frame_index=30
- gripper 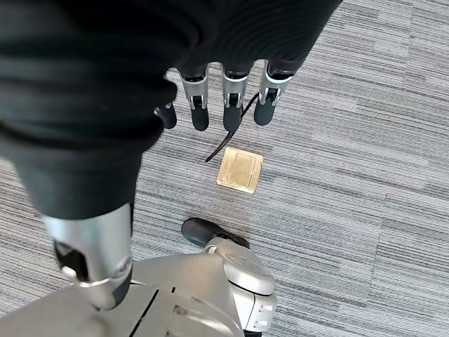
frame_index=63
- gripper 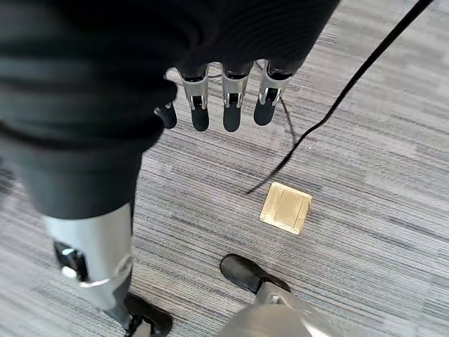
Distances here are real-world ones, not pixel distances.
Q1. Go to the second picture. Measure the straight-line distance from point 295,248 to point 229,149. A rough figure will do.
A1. 31cm

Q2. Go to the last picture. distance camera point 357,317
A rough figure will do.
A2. 54cm

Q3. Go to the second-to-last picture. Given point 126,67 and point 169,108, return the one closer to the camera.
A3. Point 126,67

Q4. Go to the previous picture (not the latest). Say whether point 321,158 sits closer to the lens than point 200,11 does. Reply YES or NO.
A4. NO

